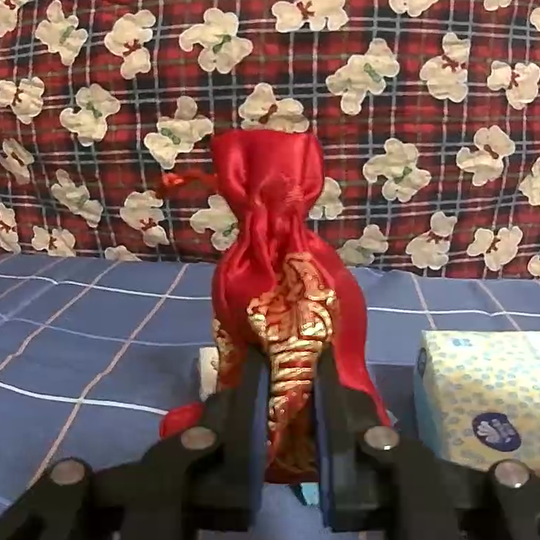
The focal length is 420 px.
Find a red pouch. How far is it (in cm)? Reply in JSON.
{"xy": [285, 296], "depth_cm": 11.5}
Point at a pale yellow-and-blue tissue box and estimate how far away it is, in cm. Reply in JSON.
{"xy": [493, 396], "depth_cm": 19.2}
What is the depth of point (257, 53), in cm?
40.0
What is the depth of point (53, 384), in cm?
26.1
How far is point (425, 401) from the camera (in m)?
0.22
